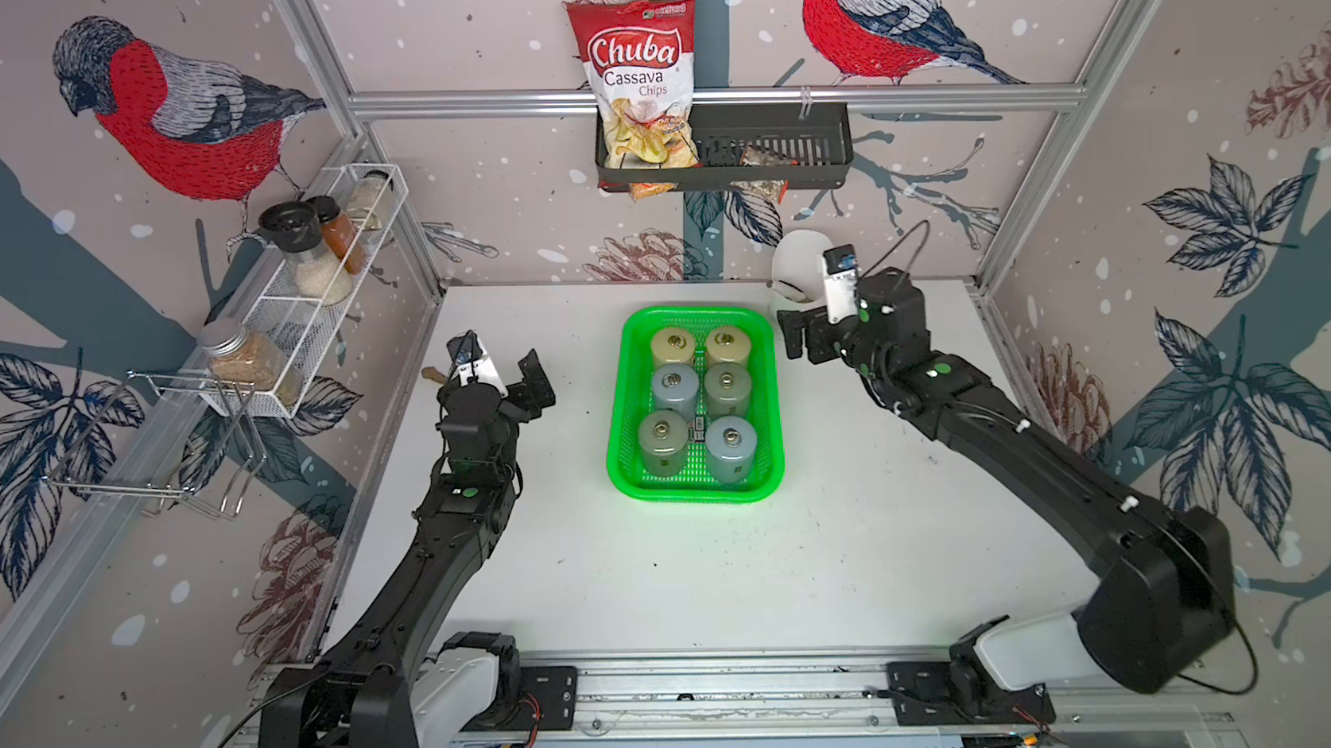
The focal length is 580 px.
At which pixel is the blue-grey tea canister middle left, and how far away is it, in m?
(674, 386), 0.949 m
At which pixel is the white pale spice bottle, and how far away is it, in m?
(367, 200), 0.861 m
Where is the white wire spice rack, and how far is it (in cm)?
(322, 247), 73.4 cm
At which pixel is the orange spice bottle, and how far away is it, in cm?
(338, 230), 76.5 cm
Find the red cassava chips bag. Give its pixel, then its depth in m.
(645, 96), 0.853 m
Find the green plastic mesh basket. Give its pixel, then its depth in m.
(631, 404), 1.039 m
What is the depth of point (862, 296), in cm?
61.4
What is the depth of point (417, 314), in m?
1.230
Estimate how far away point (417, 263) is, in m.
1.195
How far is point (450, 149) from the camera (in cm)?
103.1
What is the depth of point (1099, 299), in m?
0.935
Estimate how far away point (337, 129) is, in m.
0.951
